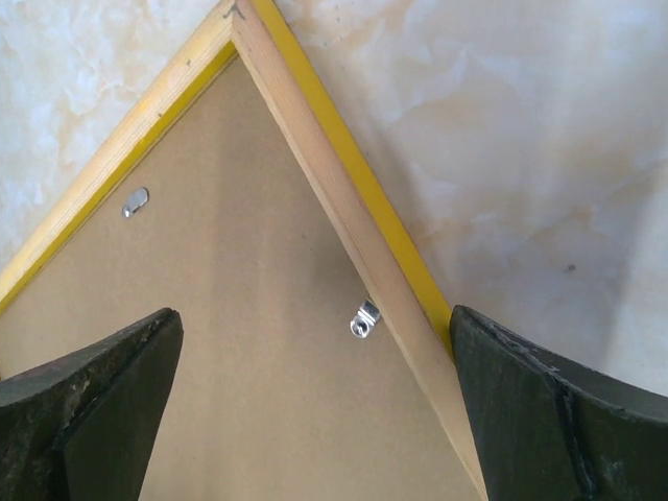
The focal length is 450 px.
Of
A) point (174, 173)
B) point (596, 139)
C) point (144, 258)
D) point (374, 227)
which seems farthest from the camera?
point (144, 258)

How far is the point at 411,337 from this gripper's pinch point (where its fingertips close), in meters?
0.037

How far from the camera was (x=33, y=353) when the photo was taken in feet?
0.995

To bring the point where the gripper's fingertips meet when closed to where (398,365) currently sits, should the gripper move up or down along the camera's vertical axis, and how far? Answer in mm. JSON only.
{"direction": "down", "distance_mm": 23}

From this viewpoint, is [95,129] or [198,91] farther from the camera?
[95,129]

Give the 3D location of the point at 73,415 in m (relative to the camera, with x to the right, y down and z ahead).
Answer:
(-0.049, 0.031, 0.084)

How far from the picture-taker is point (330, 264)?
181 millimetres

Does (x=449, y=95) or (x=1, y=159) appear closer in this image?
(x=449, y=95)

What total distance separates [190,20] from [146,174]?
76 millimetres

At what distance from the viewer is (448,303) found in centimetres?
16.0

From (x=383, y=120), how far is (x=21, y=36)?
0.803 feet

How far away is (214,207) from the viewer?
20.7 cm

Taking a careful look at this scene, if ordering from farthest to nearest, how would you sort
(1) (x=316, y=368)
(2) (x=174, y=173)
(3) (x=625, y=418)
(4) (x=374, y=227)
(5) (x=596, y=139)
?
(2) (x=174, y=173)
(1) (x=316, y=368)
(4) (x=374, y=227)
(5) (x=596, y=139)
(3) (x=625, y=418)

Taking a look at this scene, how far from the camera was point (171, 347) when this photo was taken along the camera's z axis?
0.137 metres

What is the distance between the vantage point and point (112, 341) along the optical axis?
10.7cm

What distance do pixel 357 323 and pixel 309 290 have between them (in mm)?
25

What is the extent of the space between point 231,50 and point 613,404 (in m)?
0.174

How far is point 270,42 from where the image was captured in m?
0.166

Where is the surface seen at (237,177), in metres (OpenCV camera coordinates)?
(-0.043, -0.032, 0.198)

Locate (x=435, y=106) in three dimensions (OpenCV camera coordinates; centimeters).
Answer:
(3.4, -4.8, 15.2)

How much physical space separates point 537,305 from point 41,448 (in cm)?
13.6

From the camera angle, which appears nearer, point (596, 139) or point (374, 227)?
point (596, 139)

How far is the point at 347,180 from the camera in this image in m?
0.162

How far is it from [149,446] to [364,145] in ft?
0.392

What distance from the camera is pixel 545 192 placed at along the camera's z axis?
5.48 inches

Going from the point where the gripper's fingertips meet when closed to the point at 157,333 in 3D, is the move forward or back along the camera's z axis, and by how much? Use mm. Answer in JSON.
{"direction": "back", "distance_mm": 24}

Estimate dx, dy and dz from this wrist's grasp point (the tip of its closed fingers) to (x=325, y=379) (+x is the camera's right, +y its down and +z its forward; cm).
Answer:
(0.2, 3.3, 4.2)
